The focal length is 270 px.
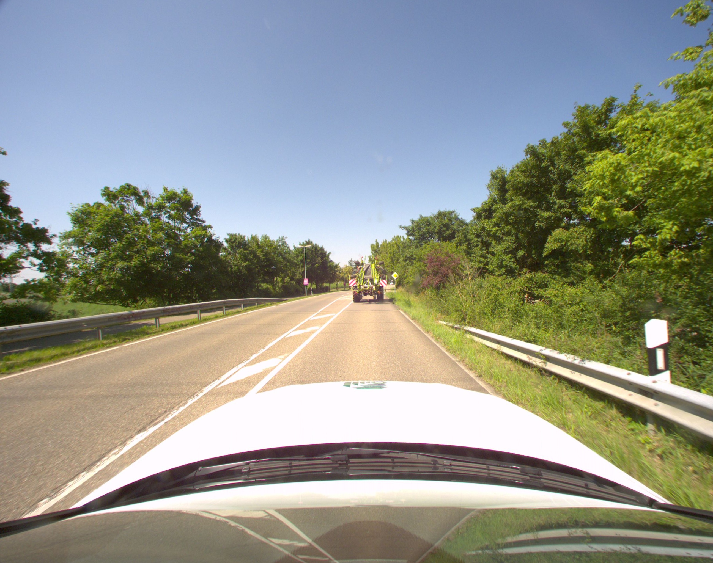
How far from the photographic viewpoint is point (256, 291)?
1263 inches

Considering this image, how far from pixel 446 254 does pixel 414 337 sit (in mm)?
11530

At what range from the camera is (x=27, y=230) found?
9.50 meters

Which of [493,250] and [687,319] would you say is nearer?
[687,319]

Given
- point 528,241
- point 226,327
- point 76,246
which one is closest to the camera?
point 226,327

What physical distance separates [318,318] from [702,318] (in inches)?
397

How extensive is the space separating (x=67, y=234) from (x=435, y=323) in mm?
20963

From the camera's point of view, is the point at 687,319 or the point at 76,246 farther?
the point at 76,246

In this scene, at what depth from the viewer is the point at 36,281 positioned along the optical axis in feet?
40.0

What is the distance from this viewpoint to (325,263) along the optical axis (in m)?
58.5

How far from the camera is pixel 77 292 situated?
15.1m

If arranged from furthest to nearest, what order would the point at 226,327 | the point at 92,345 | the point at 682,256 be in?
the point at 226,327 → the point at 92,345 → the point at 682,256

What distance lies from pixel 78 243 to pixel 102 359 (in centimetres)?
1563

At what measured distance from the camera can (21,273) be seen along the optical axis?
365 inches

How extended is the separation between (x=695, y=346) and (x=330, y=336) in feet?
22.3

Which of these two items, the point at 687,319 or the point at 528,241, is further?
the point at 528,241

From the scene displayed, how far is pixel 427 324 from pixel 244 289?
24.6 meters

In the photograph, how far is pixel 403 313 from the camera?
40.8 ft

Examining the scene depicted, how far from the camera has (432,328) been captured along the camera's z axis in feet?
25.0

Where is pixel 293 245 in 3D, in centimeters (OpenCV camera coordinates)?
(-1310, -658, 5126)

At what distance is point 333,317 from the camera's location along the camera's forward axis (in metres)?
11.4

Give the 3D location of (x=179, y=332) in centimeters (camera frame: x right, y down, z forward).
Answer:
(-594, 169, 870)

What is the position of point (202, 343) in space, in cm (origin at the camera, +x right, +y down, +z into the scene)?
(-412, 163, 690)
